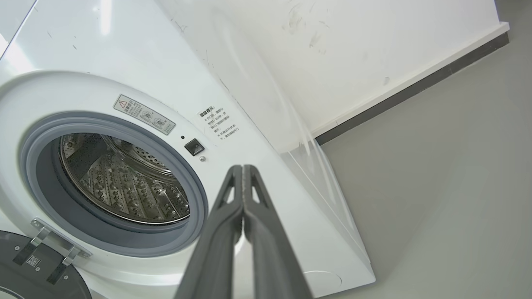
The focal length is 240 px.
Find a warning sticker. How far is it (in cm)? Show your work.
Location: (126, 105)
Endpoints: (117, 100), (172, 128)
Size in the image = sqrt((172 - 117)**2 + (128 - 100)**2) = 62 px
True size ~ 8.2 cm
Distance from the camera = focal length * true size / size in the image = 240 * 8.2 / 62 = 31.7 cm
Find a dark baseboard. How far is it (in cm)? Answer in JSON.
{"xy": [499, 42], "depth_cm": 70.8}
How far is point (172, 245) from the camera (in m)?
0.498
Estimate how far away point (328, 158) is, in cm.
90.8
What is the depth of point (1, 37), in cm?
27.3
